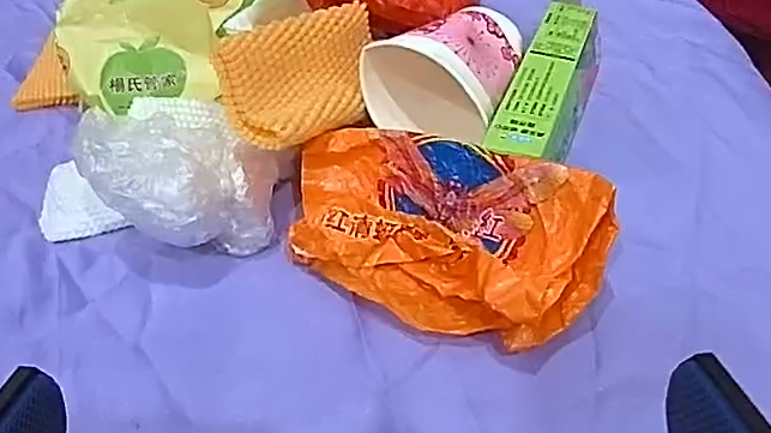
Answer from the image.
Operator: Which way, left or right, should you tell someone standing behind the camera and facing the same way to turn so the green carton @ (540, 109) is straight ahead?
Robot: right
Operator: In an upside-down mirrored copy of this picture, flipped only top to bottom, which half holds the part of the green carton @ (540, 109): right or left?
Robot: right
